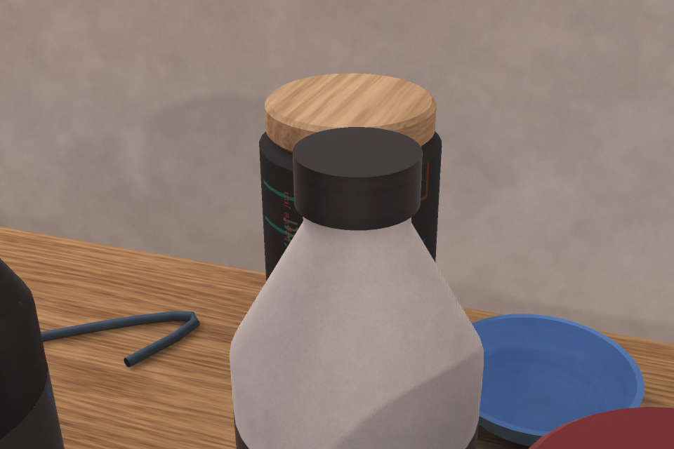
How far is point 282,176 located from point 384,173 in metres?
0.18

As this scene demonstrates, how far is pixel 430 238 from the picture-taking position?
1.260ft

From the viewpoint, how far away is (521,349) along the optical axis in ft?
1.37

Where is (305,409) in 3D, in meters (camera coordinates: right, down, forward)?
(-0.007, 0.042, 0.197)

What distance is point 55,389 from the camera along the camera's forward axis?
409 millimetres

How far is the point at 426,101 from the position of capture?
0.37 m

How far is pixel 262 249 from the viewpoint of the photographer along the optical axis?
737 millimetres

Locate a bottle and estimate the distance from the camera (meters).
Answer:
(357, 315), 0.195 meters

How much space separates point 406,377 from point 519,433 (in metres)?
0.17

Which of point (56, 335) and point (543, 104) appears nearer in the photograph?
point (56, 335)

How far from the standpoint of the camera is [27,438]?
212mm

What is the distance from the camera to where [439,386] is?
0.20 meters

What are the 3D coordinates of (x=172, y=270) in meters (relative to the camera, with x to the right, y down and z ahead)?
(-0.097, 0.027, 0.507)

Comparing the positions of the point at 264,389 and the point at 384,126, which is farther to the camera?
the point at 384,126

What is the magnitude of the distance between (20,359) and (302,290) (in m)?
0.07

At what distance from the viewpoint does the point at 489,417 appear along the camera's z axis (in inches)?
13.88

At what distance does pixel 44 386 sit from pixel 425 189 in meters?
0.19

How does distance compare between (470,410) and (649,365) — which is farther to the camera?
(649,365)
